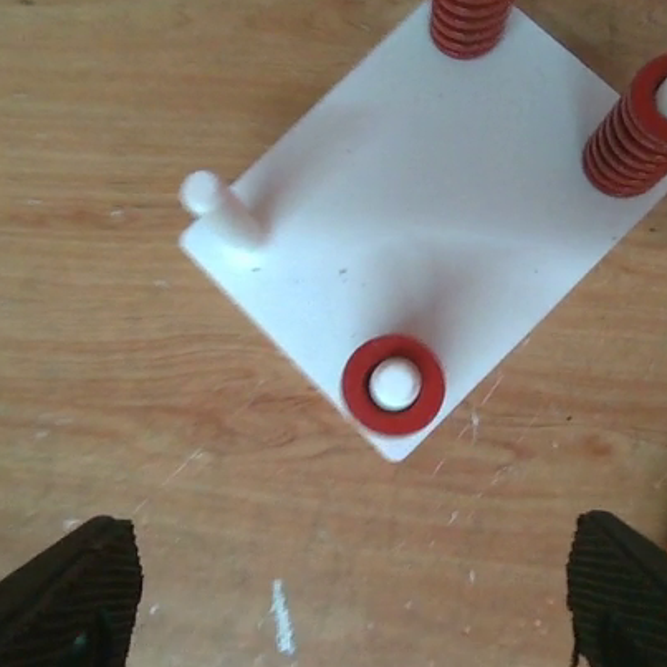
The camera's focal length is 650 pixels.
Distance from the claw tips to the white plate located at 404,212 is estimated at 16.7 centimeters.
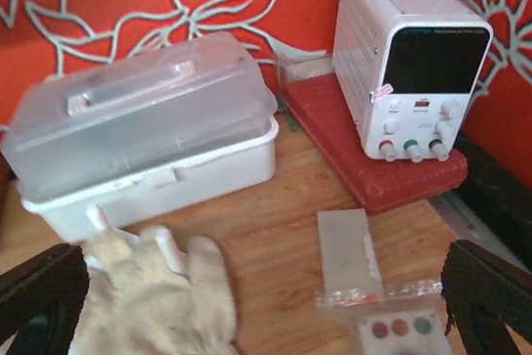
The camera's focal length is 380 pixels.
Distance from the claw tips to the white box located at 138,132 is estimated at 29.2 centimeters.
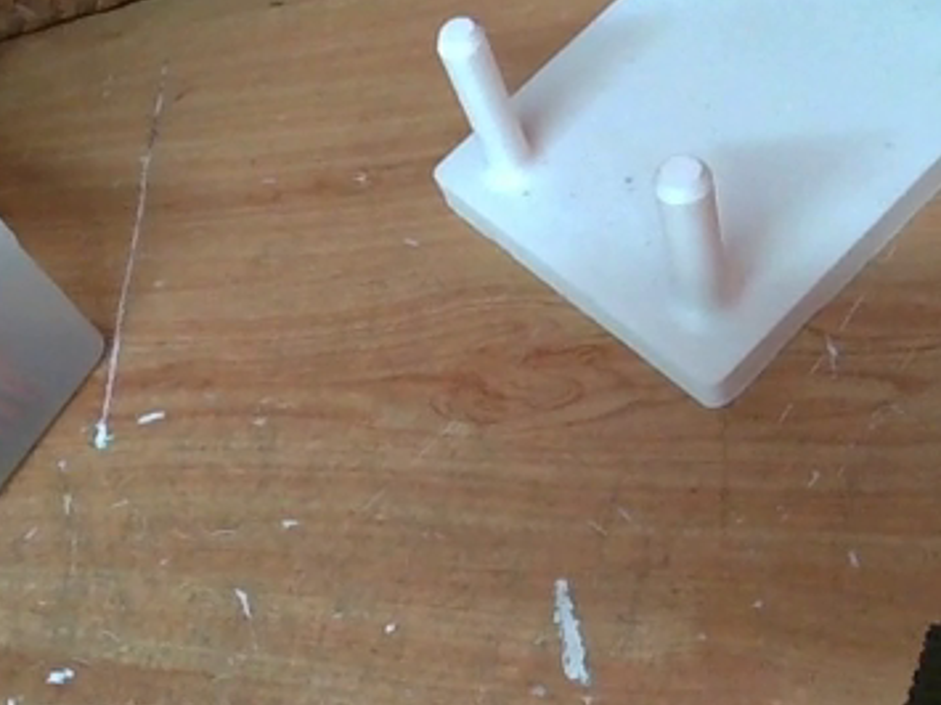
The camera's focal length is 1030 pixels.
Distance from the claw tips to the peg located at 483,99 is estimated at 22.1 centimeters.
